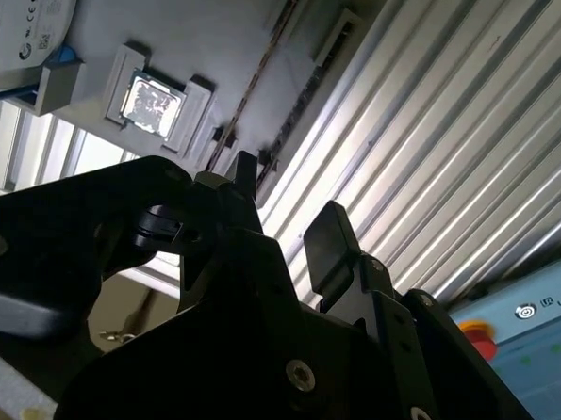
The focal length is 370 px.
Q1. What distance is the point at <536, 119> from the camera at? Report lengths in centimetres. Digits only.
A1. 27.3

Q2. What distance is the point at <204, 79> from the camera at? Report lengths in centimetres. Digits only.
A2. 25.4

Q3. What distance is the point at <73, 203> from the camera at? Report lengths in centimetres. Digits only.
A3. 8.0

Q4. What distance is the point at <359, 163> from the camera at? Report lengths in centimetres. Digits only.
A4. 29.1

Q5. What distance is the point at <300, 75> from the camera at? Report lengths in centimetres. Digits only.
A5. 25.2

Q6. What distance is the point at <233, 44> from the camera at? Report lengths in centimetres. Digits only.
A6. 24.3

